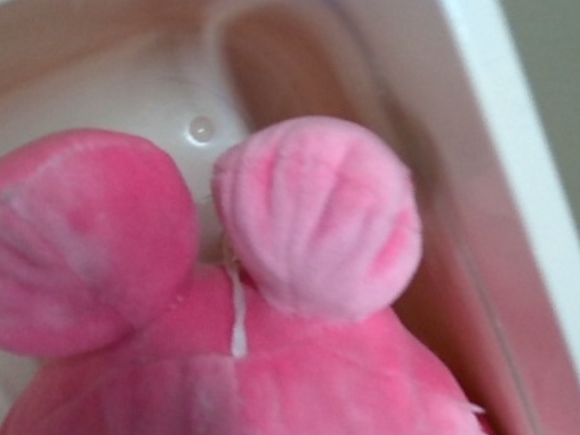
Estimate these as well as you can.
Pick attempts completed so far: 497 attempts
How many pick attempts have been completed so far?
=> 497 attempts
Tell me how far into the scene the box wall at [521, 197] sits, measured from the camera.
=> 5.5 in
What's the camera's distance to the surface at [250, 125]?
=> 10.1 in
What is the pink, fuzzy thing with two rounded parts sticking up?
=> A plush toy
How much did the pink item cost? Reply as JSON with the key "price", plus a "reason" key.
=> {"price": null, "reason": "The photo can't show what it cost."}
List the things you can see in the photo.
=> Pink plush toy, white container
